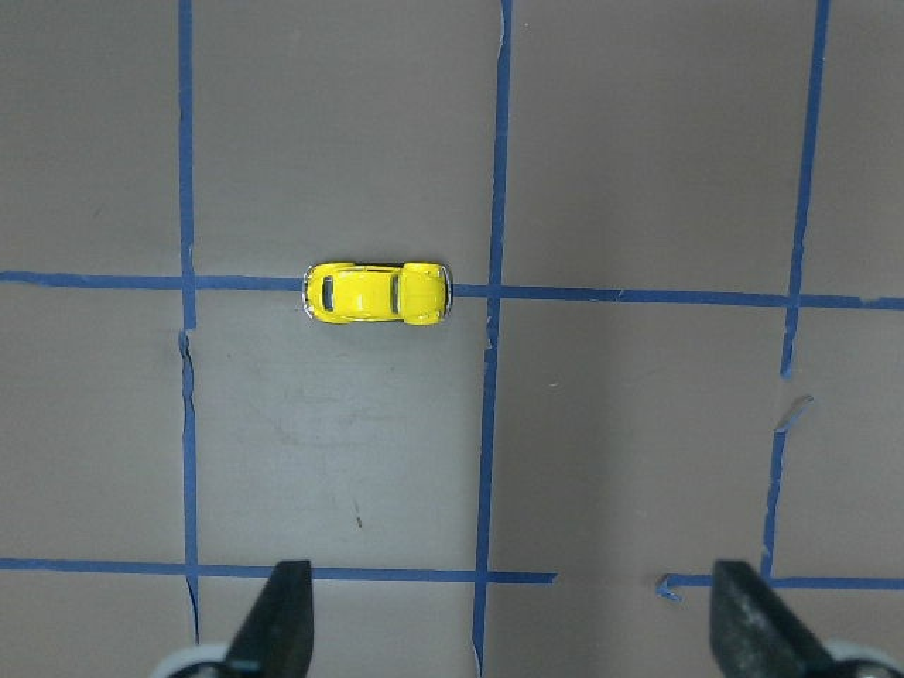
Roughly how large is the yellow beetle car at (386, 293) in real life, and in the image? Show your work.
True size ≈ 11.3 cm
Edges: (302, 293), (451, 293)
Apparent size = 451 − 302 = 149 px
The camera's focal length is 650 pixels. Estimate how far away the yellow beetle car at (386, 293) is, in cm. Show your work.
Depth = focal length × true size / apparent size = 650 × 11.3 / 149 = 49.3 cm
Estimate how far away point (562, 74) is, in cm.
50.3
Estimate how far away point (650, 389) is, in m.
0.534
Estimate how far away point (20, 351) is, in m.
0.518
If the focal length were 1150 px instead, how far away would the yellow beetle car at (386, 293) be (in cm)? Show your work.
Depth = focal length × true size / apparent size = 1150 × 11.3 / 149 = 87.2 cm
